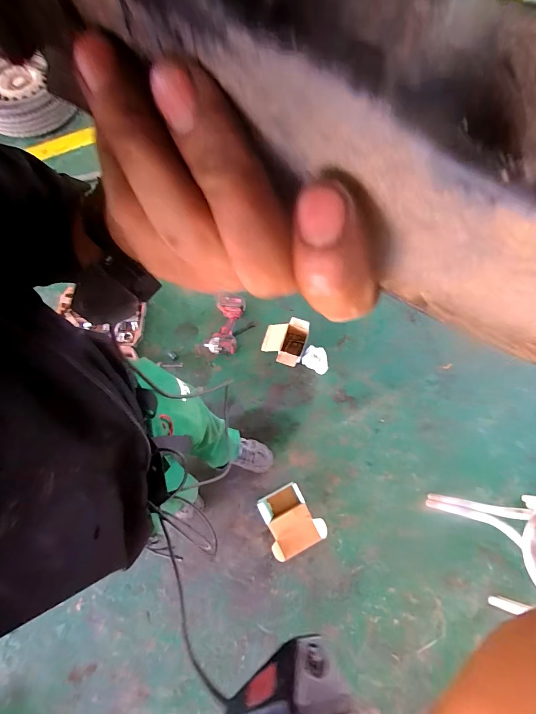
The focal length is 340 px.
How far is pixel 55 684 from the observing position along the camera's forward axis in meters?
1.093

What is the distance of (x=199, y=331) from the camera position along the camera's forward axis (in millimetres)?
1510

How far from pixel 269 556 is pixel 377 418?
66.9 centimetres

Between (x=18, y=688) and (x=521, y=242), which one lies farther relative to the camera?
(x=18, y=688)

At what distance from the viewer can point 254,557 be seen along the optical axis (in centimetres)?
123.5

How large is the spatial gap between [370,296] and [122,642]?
1542 mm

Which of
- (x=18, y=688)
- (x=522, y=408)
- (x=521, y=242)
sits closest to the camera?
(x=521, y=242)

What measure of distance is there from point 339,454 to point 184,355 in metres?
0.763

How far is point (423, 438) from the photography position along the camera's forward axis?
136.5cm

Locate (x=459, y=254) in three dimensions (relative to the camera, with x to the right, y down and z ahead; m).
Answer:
(0.048, -0.025, 0.085)

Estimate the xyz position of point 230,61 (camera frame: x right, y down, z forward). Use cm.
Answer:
(-0.8, -6.1, 7.1)

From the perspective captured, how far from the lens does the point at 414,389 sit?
142.4cm

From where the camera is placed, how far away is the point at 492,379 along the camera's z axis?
4.673ft

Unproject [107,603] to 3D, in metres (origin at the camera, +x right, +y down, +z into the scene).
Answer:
(-0.577, 0.887, 1.231)

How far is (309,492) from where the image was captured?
4.309 feet

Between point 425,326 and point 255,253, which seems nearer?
point 255,253

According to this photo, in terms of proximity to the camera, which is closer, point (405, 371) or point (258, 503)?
point (258, 503)

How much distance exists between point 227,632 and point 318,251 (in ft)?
4.839

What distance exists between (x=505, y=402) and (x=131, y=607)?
5.376 ft

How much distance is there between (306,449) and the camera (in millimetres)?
1368

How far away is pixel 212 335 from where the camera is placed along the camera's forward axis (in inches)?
57.42

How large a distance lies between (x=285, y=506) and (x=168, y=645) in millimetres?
580

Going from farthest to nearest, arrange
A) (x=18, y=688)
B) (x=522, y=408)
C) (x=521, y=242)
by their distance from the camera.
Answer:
1. (x=522, y=408)
2. (x=18, y=688)
3. (x=521, y=242)
